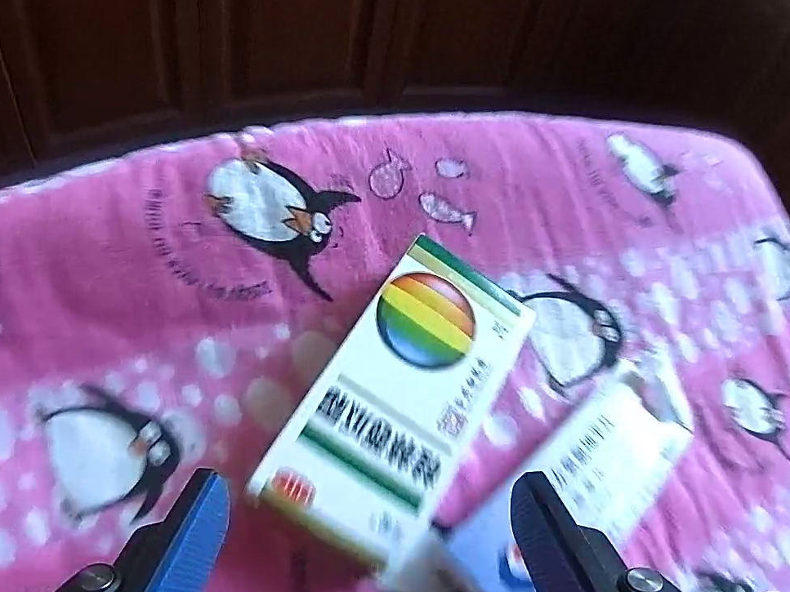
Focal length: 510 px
Q: Work out how far the rainbow ball is from the camera's viewpoint.
A: That's 161 mm.
Q: What's the rainbow ball's width?
A: Approximately 33 mm.
